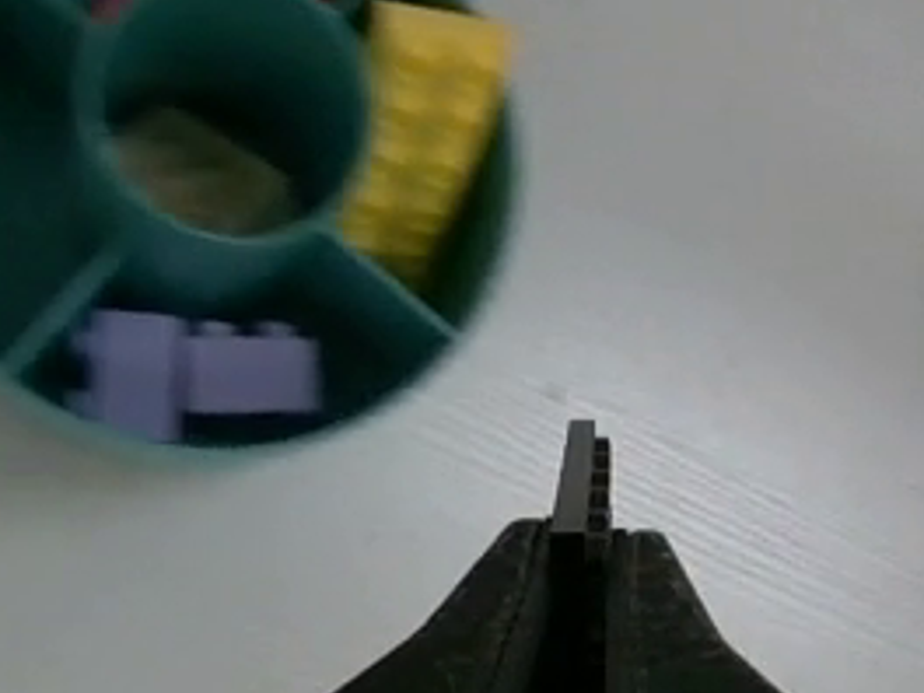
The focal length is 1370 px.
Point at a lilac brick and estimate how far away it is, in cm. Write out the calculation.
Location: (239, 372)
Edge pixels: (183, 369), (316, 369)
Apparent size = 316 - 183 = 133 px
Real size ~ 3.3 cm
Depth = focal length * real size / apparent size = 1370 * 3.3 / 133 = 34.0 cm
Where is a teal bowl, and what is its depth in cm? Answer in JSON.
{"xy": [29, 47], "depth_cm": 33.3}
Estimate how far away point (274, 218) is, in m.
0.36
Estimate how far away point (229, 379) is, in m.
0.34
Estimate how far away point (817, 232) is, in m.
0.50
